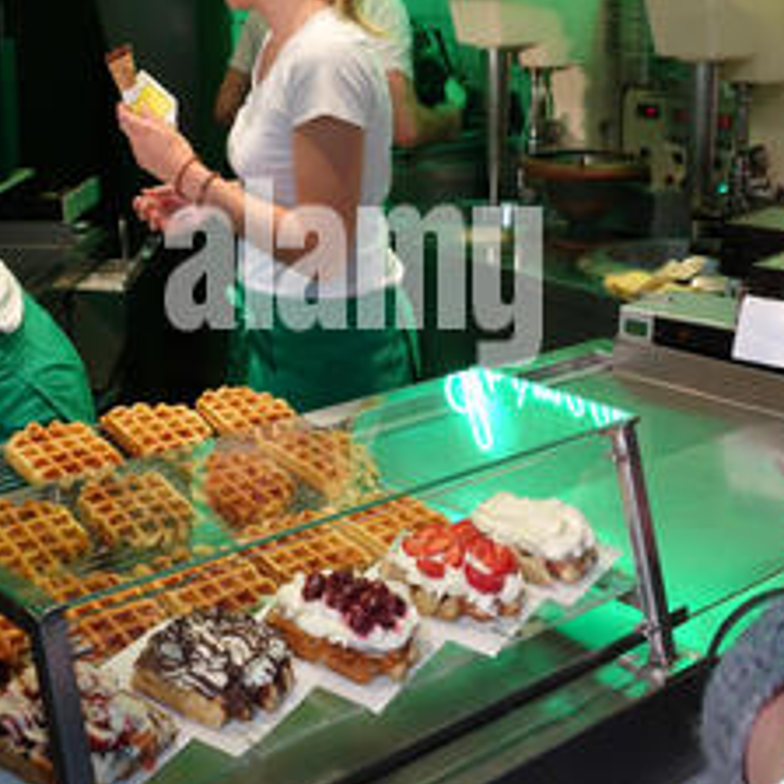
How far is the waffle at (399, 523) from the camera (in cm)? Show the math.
Edge pixels: (364, 549), (433, 508)
Real size ≈ 12.0 cm
Size in pixels = √((433 - 364)² + (549 - 508)²) = 80 px
Focal length ≈ 1340 px
Depth = focal length · real size / size in pixels = 1340 · 12.0 / 80 = 201.0 cm
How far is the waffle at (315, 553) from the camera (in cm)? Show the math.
Edge pixels: (257, 564), (372, 541)
Real size ≈ 16.8 cm
Size in pixels = √((372 - 257)² + (564 - 541)²) = 117 px
Depth = focal length · real size / size in pixels = 1340 · 16.8 / 117 = 192.4 cm
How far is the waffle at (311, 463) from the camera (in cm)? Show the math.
Edge pixels: (263, 428), (351, 485)
Real size ≈ 13.6 cm
Size in pixels = √((351 - 263)² + (485 - 428)²) = 105 px
Depth = focal length · real size / size in pixels = 1340 · 13.6 / 105 = 173.6 cm
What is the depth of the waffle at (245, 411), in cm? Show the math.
Edge pixels: (197, 413), (289, 406)
Real size ≈ 15.9 cm
Size in pixels = √((289 - 197)² + (413 - 406)²) = 92 px
Depth = focal length · real size / size in pixels = 1340 · 15.9 / 92 = 231.6 cm
